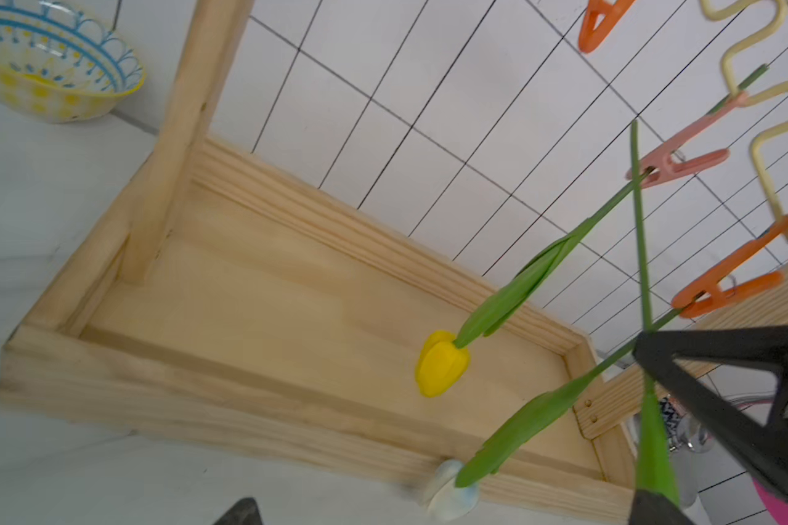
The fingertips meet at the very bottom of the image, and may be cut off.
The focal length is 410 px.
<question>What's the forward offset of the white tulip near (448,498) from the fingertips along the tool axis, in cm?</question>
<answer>14.4 centimeters.</answer>
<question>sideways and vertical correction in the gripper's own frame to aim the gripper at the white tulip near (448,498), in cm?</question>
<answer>Right by 0.7 centimeters, down by 19.0 centimeters.</answer>
